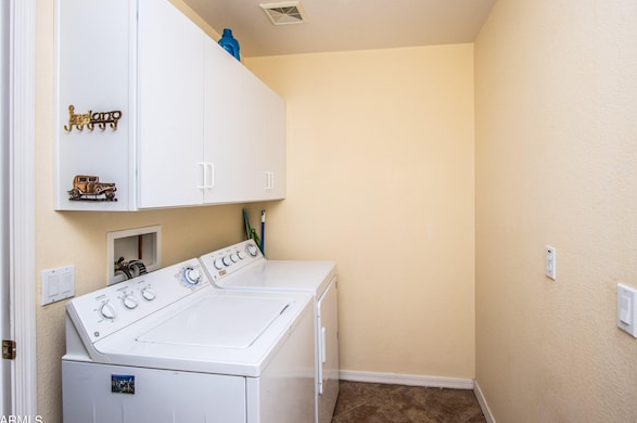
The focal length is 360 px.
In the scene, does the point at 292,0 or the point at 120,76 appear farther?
the point at 292,0

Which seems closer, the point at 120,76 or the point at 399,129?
the point at 120,76

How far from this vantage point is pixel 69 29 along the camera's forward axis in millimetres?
1243

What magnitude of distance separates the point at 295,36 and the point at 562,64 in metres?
1.74

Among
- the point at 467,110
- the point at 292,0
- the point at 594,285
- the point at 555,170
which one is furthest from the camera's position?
the point at 467,110

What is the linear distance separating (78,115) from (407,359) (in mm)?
2602

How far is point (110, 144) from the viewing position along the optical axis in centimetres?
122

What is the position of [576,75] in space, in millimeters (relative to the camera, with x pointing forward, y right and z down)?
(1214, 872, -460)

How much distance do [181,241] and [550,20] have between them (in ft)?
6.62

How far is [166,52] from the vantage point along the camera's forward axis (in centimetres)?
133

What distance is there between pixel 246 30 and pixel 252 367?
220 cm

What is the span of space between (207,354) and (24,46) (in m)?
1.16

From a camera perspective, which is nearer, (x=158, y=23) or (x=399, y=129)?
(x=158, y=23)

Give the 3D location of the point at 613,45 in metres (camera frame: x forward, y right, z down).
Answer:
(1.02, 0.83, -0.47)

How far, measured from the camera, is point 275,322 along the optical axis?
1.40 metres

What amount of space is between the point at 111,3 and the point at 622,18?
61.4 inches

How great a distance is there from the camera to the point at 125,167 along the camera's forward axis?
120 cm

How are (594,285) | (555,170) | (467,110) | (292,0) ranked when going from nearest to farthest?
(594,285) → (555,170) → (292,0) → (467,110)

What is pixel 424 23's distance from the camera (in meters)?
2.33

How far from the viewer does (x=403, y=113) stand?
2.73m

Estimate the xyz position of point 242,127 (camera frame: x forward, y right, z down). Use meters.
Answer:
(2.02, -0.43, -0.48)

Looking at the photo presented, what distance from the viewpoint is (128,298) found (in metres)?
1.39

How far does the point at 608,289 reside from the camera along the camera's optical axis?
1054 mm
